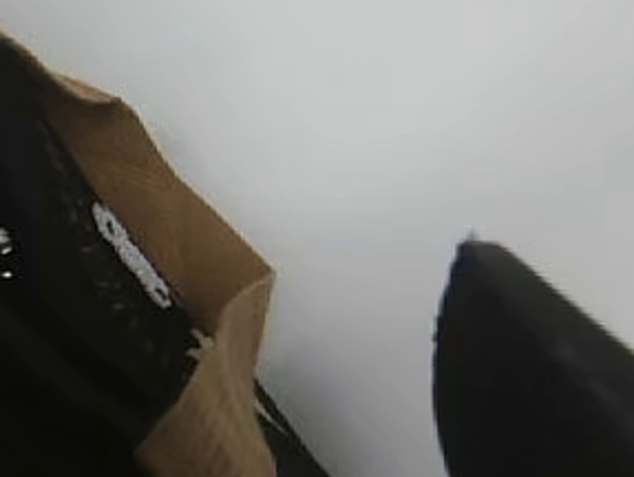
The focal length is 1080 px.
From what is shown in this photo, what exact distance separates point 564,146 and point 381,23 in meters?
0.070

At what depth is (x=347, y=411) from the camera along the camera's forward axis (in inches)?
12.94

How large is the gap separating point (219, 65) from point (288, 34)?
0.025 meters

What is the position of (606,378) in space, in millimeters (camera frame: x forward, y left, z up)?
(96, -24, -11)

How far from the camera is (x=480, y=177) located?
34.9cm

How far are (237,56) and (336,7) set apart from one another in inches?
1.49

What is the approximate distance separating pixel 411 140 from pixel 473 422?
23.9cm

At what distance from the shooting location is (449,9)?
362mm

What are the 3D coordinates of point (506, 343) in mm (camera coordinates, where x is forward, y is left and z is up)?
(106, -17, -9)

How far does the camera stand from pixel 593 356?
10.0 cm

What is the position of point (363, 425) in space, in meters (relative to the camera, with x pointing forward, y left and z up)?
(0.328, -0.013, -0.054)

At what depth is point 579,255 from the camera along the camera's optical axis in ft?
1.138

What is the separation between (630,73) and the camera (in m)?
0.362

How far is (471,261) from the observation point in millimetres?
118

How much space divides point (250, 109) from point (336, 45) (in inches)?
1.44

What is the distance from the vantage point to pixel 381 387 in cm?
33.1

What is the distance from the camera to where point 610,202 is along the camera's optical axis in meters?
0.352
